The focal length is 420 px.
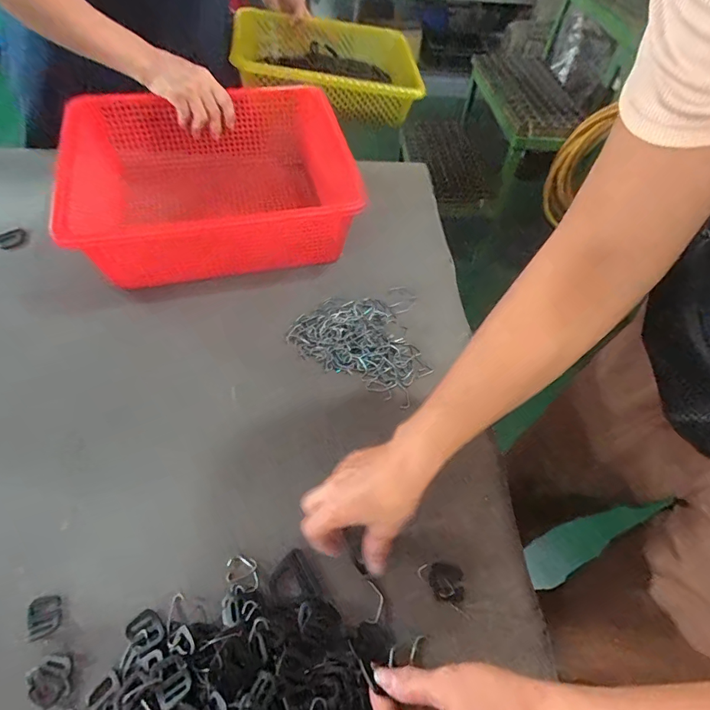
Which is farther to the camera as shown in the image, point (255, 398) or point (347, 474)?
point (255, 398)

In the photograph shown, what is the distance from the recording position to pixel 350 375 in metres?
0.525

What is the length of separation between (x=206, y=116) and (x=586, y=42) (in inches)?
74.98

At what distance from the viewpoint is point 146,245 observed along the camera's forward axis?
1.612ft

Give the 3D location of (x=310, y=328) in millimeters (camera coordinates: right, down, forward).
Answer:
(-59, -35, 561)

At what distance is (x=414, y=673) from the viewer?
28.8cm

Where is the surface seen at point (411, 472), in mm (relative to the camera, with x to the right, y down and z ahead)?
(43, 90, 325)

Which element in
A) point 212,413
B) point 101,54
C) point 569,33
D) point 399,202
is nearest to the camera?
point 212,413

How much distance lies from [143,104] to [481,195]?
109.5 cm

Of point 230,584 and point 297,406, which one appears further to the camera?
point 297,406

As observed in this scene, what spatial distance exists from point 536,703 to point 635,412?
0.319 metres

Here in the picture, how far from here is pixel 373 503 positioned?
333 millimetres

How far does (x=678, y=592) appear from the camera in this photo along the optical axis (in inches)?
15.49

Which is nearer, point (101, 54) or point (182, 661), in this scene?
point (182, 661)

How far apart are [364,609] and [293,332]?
327mm

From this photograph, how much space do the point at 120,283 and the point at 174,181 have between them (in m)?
0.269

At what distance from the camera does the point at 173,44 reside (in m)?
0.655

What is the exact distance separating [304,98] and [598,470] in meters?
0.689

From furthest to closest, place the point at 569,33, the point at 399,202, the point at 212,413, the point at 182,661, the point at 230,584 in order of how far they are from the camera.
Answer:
the point at 569,33
the point at 399,202
the point at 212,413
the point at 230,584
the point at 182,661

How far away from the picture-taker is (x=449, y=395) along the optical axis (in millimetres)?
331

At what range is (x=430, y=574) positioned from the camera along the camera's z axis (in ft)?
1.278

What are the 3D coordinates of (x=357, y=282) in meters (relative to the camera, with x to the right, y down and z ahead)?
(0.005, -0.143, 0.834)

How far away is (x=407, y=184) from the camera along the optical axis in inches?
33.41
